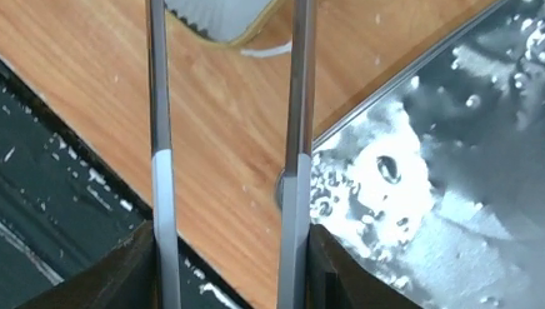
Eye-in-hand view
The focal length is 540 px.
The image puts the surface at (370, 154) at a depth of 29.4 centimeters.
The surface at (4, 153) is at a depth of 29.8 centimeters.
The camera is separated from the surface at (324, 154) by 29.4 centimeters.
